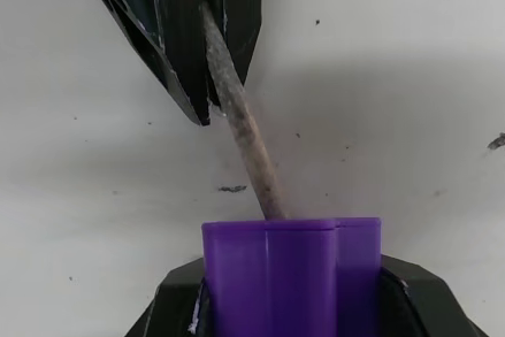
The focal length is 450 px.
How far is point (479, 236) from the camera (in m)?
0.101
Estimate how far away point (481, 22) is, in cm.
9.4
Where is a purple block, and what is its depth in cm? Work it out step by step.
Location: (281, 309)
Edges: (213, 314), (378, 308)
Apparent size = √((378 − 213)² + (314 − 308)²) = 165 px
Actual size ≈ 2.9 cm
Distance from the camera = focal length × actual size ÷ apparent size = 450 × 2.9 ÷ 165 = 7.9 cm
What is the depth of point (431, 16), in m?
0.094
